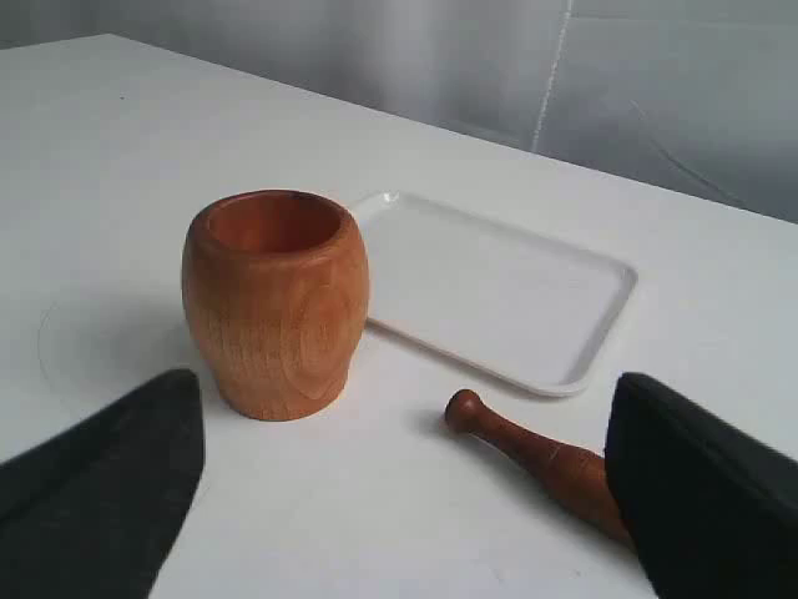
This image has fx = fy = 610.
Is the mortar @ <277, 306> located on the left relative to the gripper in this image?
Yes
8 centimetres forward along the gripper axis — would that still leave it short of the mortar @ <277, 306>?
Yes
